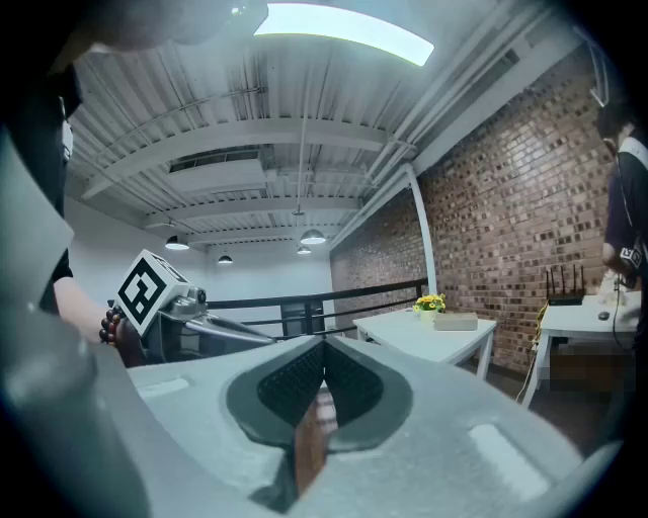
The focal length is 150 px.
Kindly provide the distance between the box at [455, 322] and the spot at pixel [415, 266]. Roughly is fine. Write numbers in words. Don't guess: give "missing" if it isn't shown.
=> five feet
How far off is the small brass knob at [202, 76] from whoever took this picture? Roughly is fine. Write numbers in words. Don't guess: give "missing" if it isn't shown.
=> missing
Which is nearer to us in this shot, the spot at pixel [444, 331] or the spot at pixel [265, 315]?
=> the spot at pixel [444, 331]
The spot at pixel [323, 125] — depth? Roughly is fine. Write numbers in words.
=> five feet
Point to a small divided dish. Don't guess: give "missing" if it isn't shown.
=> missing
